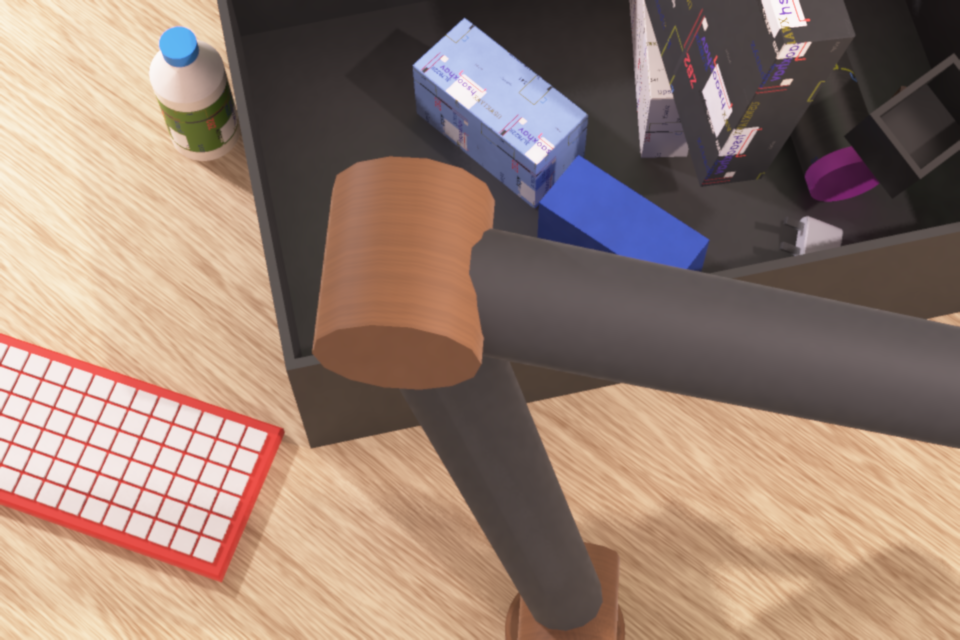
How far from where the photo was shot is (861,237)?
4.644 feet

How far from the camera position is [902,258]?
1.255 m

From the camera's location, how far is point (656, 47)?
4.515 feet

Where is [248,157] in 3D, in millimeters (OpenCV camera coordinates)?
(-173, -121, 1262)

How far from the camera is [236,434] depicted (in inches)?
52.65

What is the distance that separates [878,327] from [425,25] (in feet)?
2.819

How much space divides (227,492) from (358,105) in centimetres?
36.6

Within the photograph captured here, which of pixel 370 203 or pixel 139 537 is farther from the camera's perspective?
pixel 139 537

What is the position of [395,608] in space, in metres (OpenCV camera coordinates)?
(-0.065, 0.222, 1.298)

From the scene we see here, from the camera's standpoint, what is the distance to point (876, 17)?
150.1cm

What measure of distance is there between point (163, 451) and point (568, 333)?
71.4 centimetres

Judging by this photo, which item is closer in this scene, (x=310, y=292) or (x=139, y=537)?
(x=139, y=537)

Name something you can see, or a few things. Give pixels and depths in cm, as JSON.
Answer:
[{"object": "bottle", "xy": [194, 96], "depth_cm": 136.3}, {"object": "tray", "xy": [912, 129], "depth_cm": 134.1}]

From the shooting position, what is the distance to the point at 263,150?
1454 millimetres

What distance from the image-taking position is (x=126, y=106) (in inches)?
58.12

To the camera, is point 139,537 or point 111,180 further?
point 111,180

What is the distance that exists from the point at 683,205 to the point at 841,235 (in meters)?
0.133

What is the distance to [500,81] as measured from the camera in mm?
1388
